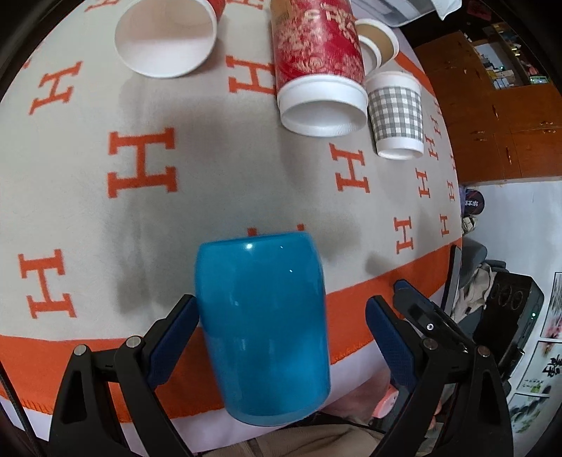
The grey checked cup at <394, 112> and the glossy blue cup at <263, 327> differ in depth, and the closer of them is the glossy blue cup.
Pixel <201, 358> and the tall red patterned cup at <316, 66> differ in depth, and the closer of them is the tall red patterned cup at <316, 66>.
Pixel <155, 115> and pixel <266, 404> differ in depth, and the closer of them is pixel <266, 404>.
The orange-and-beige H-pattern cloth at <140, 165> and pixel <277, 190> differ in depth, and the closer of them is the orange-and-beige H-pattern cloth at <140, 165>.
